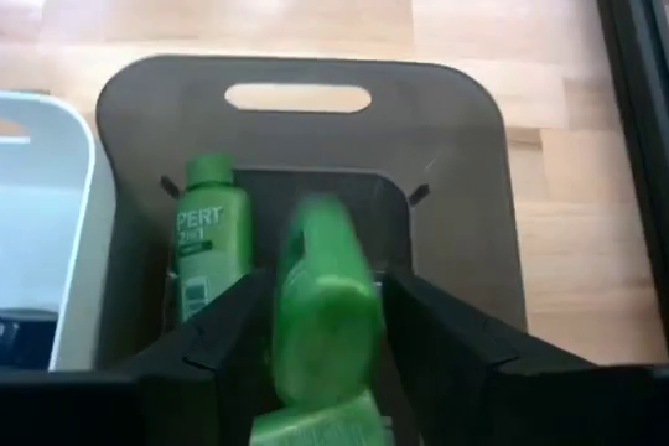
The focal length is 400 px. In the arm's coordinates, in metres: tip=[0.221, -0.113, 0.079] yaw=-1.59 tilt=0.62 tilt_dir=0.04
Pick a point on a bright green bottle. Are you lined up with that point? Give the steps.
Bright green bottle: pixel (322, 304)
Spot straight below the gripper: (335, 291)
Offset right in the image ~ -0.004 m
Offset up in the image ~ -0.005 m
Image right, in the arm's axes = (cos(yaw), sin(yaw)) = (cos(-1.59), sin(-1.59)) = (-0.019, -1.000)
Image up, in the arm's axes = (-sin(yaw), cos(yaw)) = (1.000, -0.019)
Move = offset right * image right + offset up * image up = -0.004 * (-0.019, -1.000) + (-0.005) * (1.000, -0.019) = (-0.005, 0.004) m
New position = tip + move = (0.221, -0.113) + (-0.005, 0.004) = (0.216, -0.109) m
Distance to move = sqrt((-0.005)**2 + 0.004**2) = 0.006 m
Lined up (within 0.02 m)? 0.006 < 0.02, so yes
